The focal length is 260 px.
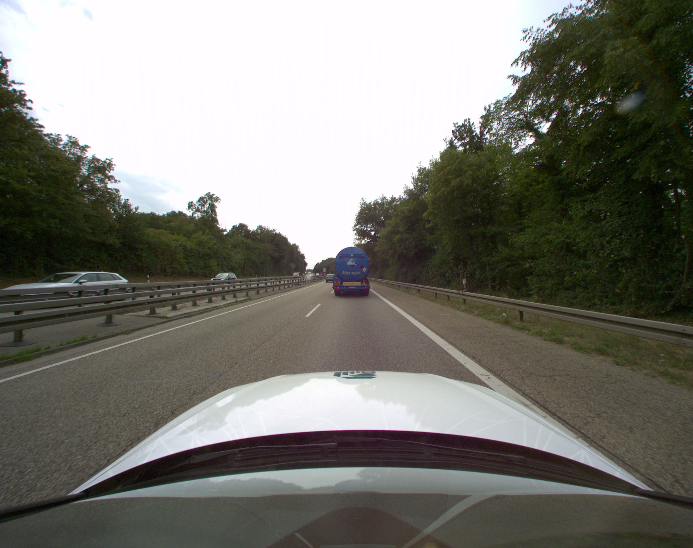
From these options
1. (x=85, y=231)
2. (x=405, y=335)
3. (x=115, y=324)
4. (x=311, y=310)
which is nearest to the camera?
(x=405, y=335)

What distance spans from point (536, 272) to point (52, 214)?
96.7 ft

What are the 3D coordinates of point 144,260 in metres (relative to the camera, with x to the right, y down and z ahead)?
(-24.40, -1.37, 30.59)

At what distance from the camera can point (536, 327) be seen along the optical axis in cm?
655

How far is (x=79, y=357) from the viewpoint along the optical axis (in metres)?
4.76

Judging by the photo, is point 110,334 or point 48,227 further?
point 48,227

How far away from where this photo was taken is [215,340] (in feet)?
19.3

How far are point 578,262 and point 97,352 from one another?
1464 cm

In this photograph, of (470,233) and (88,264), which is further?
(88,264)

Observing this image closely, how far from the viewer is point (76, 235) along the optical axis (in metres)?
19.8

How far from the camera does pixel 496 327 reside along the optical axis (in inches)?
282

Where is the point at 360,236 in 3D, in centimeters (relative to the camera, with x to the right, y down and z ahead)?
(200, -787, 5773)

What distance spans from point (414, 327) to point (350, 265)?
979cm

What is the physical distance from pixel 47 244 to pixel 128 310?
2390cm

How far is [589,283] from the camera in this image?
9.47 m

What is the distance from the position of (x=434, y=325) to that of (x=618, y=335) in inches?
169

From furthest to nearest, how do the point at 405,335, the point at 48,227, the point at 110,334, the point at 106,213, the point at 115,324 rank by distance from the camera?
1. the point at 106,213
2. the point at 48,227
3. the point at 115,324
4. the point at 110,334
5. the point at 405,335

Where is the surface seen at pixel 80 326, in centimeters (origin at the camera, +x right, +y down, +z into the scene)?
(-739, 146, 708)

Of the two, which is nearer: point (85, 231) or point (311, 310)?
point (311, 310)

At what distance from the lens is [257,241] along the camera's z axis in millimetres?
78937

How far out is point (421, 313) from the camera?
9739 millimetres

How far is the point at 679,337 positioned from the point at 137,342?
9.99 m

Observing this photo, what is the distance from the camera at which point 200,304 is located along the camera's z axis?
1256 cm
